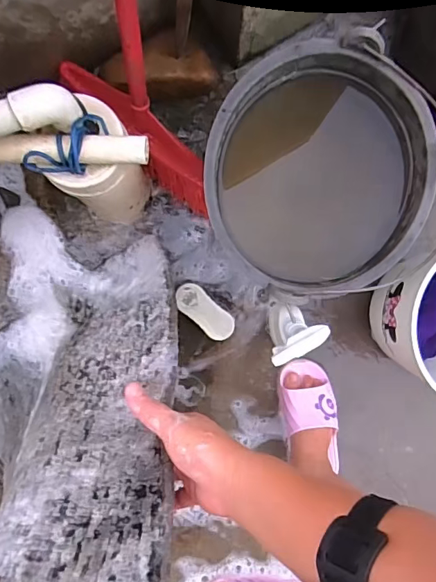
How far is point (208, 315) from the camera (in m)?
0.82
